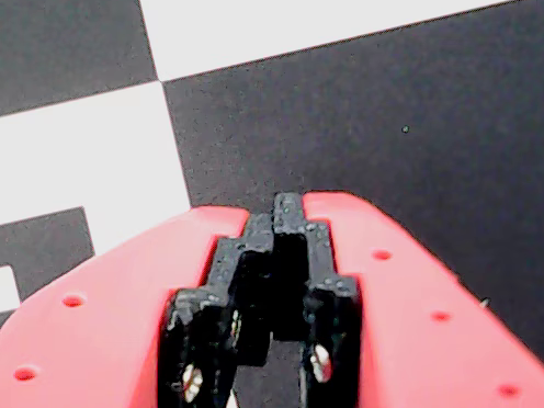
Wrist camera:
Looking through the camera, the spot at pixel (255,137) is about 183 mm away.
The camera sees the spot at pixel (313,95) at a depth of 182 mm.
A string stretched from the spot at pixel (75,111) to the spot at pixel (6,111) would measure 19 mm.
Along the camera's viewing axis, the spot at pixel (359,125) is 182 mm out.
